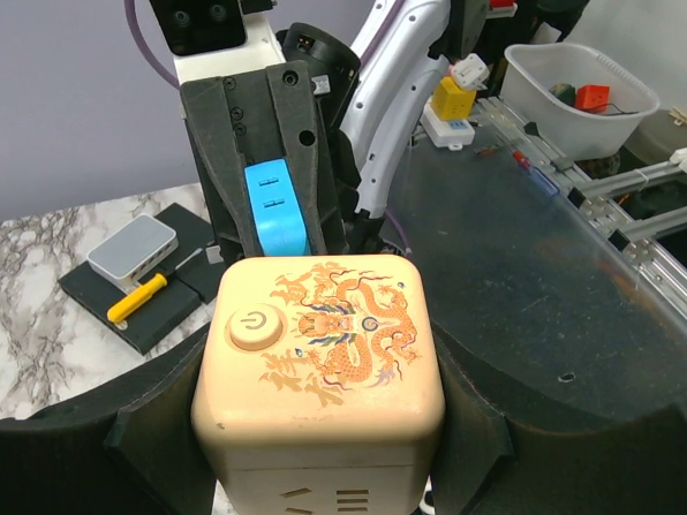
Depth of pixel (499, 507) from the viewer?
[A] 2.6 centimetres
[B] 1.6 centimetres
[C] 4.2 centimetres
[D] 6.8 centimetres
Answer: [D]
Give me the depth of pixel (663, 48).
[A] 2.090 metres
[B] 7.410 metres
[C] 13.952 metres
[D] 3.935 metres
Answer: [A]
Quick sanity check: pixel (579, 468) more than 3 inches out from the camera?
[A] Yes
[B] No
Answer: [B]
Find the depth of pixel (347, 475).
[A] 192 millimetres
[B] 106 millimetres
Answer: [B]
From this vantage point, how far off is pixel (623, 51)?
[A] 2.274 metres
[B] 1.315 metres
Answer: [A]
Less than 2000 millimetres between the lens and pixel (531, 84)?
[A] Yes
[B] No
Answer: [A]
